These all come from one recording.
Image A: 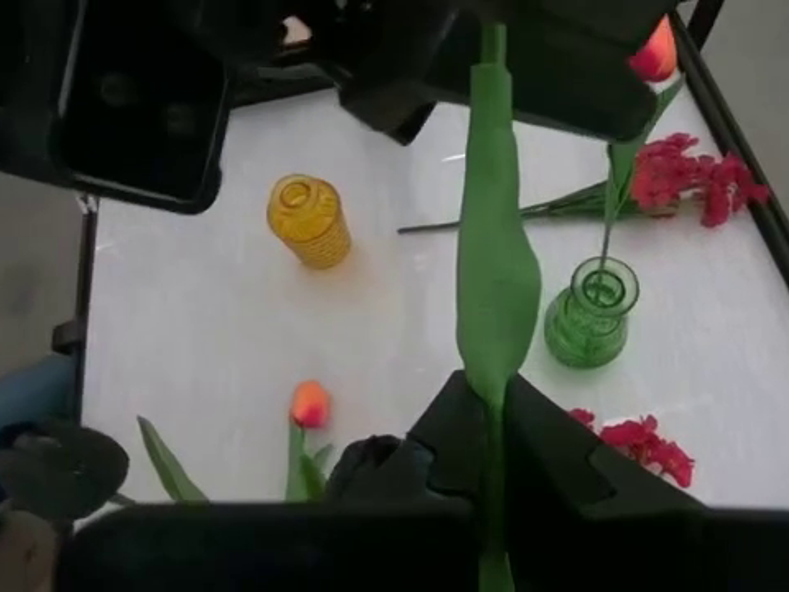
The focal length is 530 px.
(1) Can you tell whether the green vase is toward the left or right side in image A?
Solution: right
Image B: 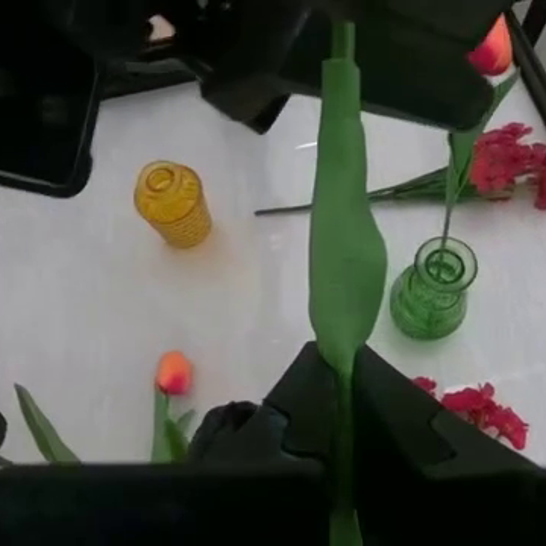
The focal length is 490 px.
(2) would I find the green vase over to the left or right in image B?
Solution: right
